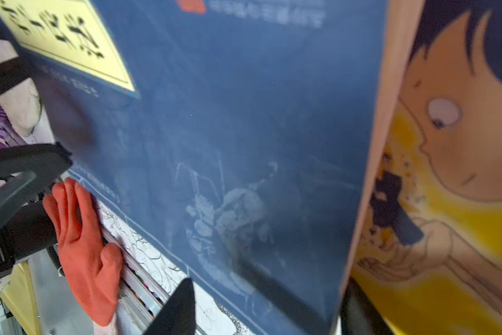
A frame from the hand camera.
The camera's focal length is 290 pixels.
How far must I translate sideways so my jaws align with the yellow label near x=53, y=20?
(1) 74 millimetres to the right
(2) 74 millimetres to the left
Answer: 2
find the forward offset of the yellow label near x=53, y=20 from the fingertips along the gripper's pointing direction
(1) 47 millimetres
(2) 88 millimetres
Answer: 1
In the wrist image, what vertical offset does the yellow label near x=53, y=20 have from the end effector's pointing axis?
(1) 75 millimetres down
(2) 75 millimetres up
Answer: 2
